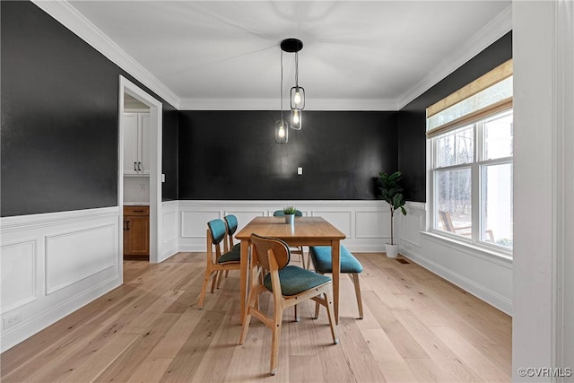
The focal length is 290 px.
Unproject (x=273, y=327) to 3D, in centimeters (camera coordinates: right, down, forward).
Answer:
(-9, 84, 181)

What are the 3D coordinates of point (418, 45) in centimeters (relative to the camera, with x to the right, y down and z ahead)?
(140, -156, 312)

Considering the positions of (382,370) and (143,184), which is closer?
(382,370)

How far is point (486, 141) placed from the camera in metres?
2.97

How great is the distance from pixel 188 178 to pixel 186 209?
530 mm

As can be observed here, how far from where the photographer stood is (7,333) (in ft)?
6.54

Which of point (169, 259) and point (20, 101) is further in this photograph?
point (169, 259)

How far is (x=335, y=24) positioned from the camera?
2719 millimetres

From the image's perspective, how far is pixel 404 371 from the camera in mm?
1750

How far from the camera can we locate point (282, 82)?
13.7ft

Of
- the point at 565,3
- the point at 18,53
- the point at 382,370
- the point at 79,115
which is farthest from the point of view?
the point at 79,115

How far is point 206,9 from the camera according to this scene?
2.50 m

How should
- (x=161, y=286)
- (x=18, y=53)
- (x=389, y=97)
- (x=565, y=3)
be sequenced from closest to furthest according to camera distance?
(x=565, y=3) → (x=18, y=53) → (x=161, y=286) → (x=389, y=97)

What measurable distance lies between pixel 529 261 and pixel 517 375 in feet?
0.98

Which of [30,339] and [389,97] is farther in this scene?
[389,97]

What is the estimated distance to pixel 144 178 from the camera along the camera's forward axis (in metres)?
4.95

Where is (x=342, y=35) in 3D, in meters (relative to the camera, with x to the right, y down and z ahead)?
(0.55, -1.55, 2.90)

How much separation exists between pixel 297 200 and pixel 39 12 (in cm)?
385

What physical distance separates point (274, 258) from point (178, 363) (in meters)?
0.90

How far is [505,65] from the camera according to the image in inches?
101

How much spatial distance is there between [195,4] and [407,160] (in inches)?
144

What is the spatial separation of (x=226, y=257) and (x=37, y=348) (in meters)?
1.43

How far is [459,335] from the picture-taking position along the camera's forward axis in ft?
7.15
